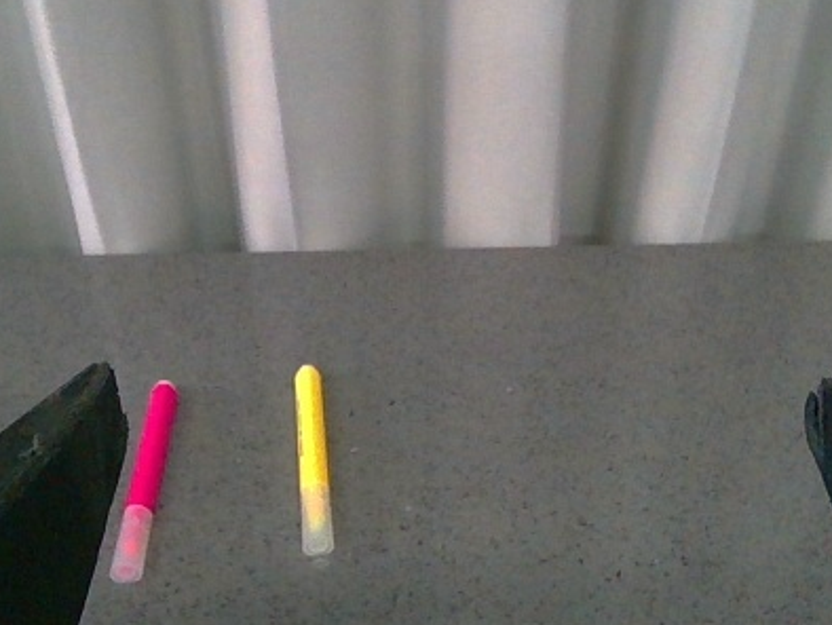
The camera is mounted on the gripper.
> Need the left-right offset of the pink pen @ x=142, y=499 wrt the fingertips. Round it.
left: 14 centimetres
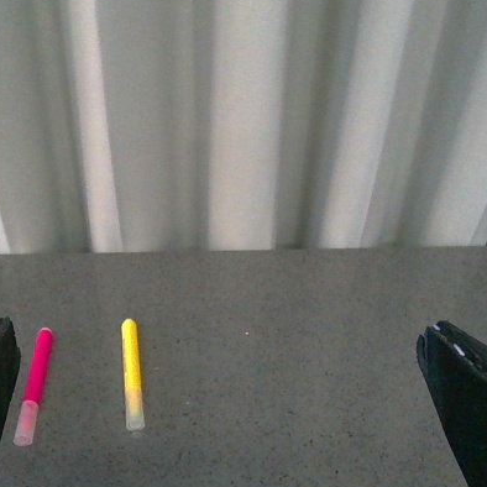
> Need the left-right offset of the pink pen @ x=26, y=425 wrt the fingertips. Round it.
left: 13 centimetres
